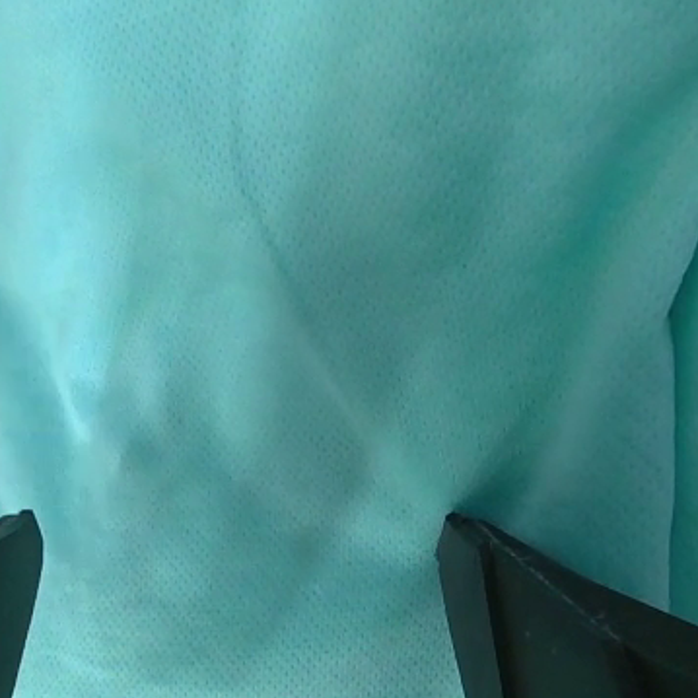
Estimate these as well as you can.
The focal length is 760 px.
- approach-axis distance from fingertips to the cloth at pixel (356, 257) (millimeters): 31
- the cloth at pixel (356, 257) lateral offset from jaws (millimeters): 21 to the right
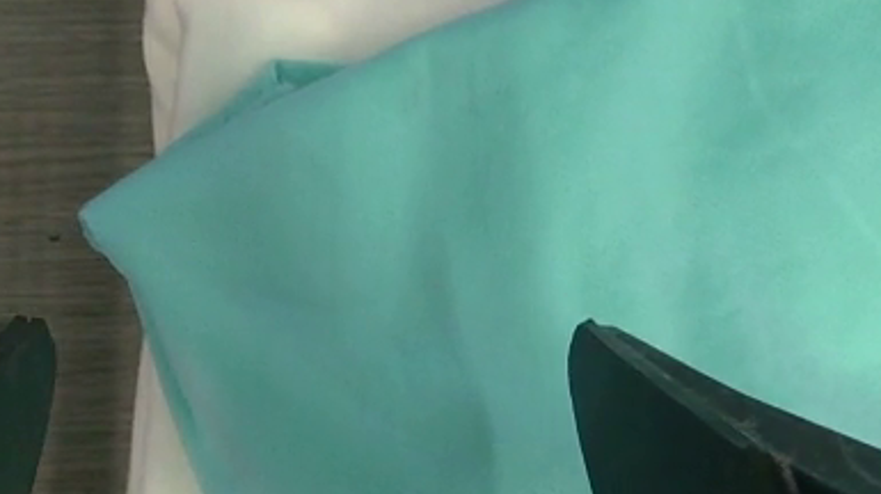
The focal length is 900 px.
- approach-axis distance from fingertips to the green fabric at pixel (758, 145) (millimeters): 59
- the green fabric at pixel (758, 145) lateral offset from jaws (millimeters): 99 to the right
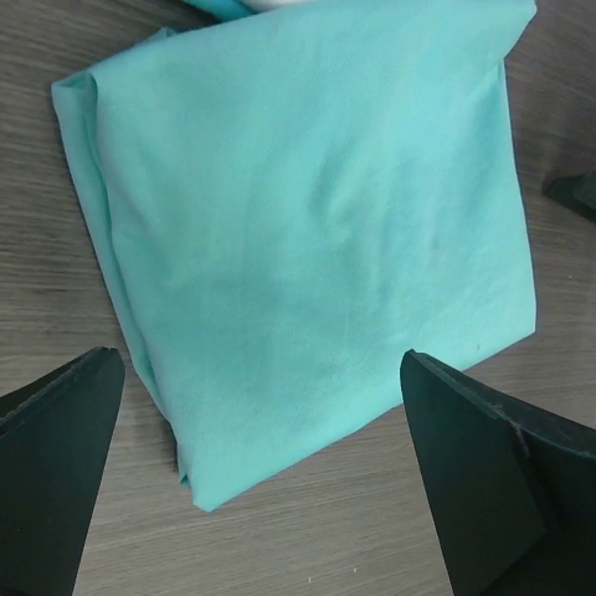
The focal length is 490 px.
- approach-axis distance from fingertips to the cloth at pixel (293, 174) (millimeters): 85
- the cloth at pixel (293, 174) lateral offset from jaws (millimeters): 13 to the right
